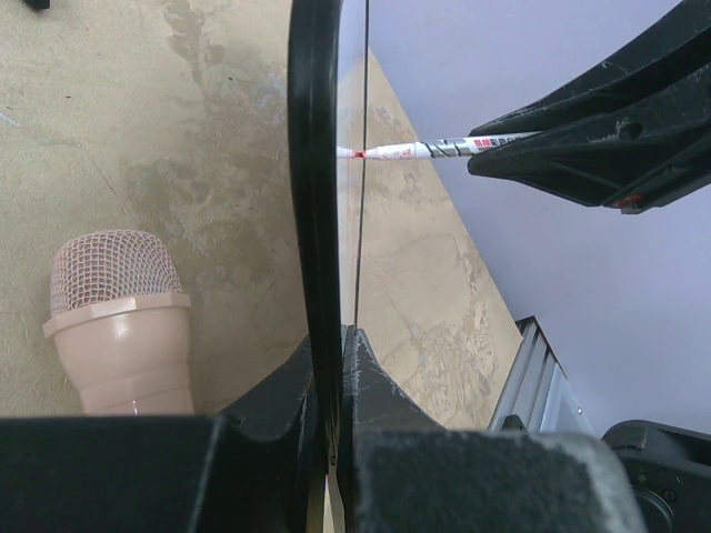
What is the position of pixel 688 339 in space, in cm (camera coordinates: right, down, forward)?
(38.4, 8.2, 50.4)

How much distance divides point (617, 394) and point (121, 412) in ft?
1.988

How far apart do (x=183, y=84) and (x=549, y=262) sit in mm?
463

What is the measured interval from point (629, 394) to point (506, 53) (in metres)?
0.456

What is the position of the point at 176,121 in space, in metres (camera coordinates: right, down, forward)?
(-0.110, -0.088, 0.253)

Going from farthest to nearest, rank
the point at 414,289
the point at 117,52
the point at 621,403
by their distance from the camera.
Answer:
1. the point at 621,403
2. the point at 414,289
3. the point at 117,52

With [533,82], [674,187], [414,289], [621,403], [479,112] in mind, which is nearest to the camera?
[674,187]

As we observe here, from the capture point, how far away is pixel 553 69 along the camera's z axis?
47.5 centimetres

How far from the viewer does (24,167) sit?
182 mm

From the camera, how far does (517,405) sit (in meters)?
0.450

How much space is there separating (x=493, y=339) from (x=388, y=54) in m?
0.377

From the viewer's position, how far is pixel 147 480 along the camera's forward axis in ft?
0.118

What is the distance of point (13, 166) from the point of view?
179 millimetres

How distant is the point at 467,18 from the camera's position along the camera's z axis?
1.643 feet

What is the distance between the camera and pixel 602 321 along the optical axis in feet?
1.791

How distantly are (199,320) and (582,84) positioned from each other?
0.734 feet

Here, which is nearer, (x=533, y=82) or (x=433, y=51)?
(x=533, y=82)

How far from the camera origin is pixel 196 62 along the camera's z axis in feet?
0.932

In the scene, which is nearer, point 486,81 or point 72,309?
point 72,309

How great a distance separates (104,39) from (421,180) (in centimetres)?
33.2

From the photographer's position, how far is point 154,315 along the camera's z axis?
153 millimetres

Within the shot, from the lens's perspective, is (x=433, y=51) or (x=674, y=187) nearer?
(x=674, y=187)

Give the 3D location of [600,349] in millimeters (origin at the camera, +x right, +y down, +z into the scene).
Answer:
(309, 103, 559)
